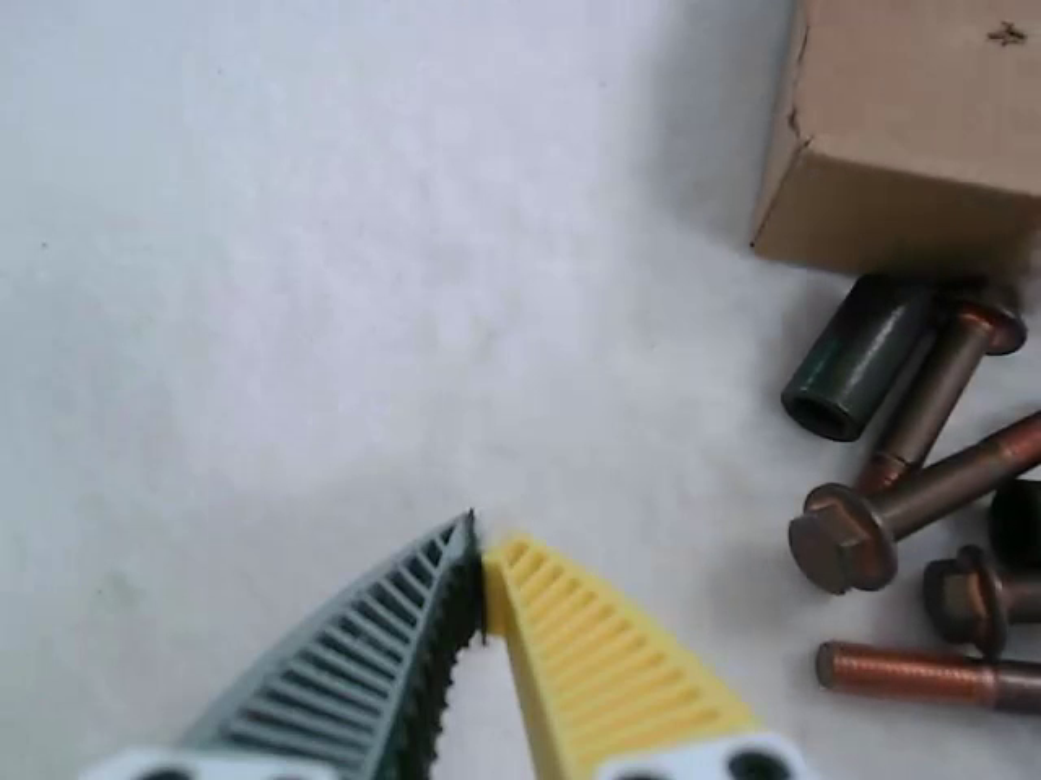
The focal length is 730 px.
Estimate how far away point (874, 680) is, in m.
0.143
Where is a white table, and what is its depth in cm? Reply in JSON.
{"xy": [326, 244], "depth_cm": 19.0}
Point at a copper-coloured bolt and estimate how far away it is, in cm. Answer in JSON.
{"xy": [944, 381], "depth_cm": 16.0}
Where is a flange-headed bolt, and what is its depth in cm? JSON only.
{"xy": [848, 535], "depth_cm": 13.9}
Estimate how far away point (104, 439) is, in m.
0.172
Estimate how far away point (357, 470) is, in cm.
16.9
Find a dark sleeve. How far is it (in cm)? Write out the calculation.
Location: (858, 358)
Opposite edges: (808, 430), (914, 277)
Size in the image = √((914 − 808)² + (430 − 277)²) = 186 px
Physical size ≈ 4.1 cm
Distance from the camera = focal length × physical size ÷ size in the image = 730 × 4.1 ÷ 186 = 16.1 cm
